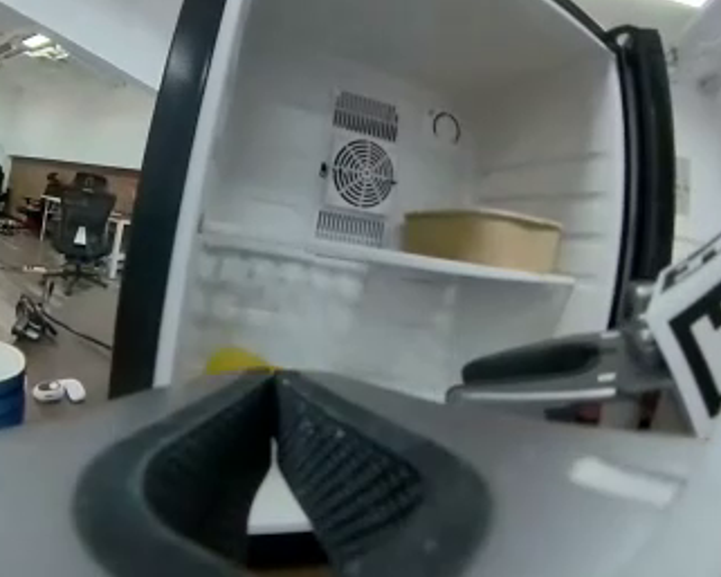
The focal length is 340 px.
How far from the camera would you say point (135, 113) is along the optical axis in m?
3.28

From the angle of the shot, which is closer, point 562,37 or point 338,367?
point 562,37

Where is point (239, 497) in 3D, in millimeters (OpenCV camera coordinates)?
(-33, 67, 98)

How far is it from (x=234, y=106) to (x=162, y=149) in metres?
0.23

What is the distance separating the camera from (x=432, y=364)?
0.50m

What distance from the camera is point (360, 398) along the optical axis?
0.315 feet

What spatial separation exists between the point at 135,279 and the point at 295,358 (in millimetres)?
290

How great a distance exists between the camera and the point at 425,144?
1.424 ft

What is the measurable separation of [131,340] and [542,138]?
1.476 ft

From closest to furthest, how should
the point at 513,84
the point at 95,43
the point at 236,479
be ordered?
the point at 236,479 < the point at 513,84 < the point at 95,43

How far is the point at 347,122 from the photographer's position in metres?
0.38

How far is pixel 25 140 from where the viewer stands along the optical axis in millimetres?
2731

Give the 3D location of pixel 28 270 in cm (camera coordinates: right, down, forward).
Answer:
(-352.6, 1.9, 258.7)

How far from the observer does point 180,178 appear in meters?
0.13

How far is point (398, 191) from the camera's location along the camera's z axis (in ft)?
1.39

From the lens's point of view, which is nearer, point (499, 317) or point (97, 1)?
point (499, 317)

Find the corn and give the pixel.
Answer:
[239, 364]

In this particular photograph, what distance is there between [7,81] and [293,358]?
563.3 cm
